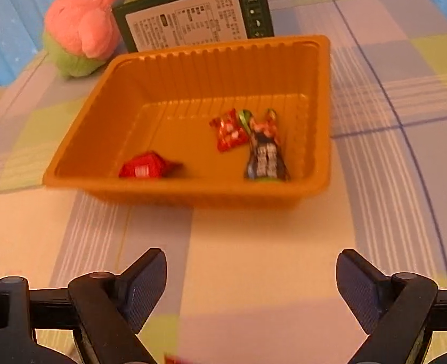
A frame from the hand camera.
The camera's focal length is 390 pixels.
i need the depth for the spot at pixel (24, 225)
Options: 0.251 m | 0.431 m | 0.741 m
0.431 m
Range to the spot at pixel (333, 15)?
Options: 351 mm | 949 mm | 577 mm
577 mm
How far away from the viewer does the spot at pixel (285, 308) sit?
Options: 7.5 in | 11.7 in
11.7 in
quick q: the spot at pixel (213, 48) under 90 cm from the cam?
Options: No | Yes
Yes
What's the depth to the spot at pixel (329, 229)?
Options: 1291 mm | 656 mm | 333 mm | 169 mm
333 mm
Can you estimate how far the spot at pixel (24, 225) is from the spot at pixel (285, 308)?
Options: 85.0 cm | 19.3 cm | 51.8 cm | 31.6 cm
31.6 cm
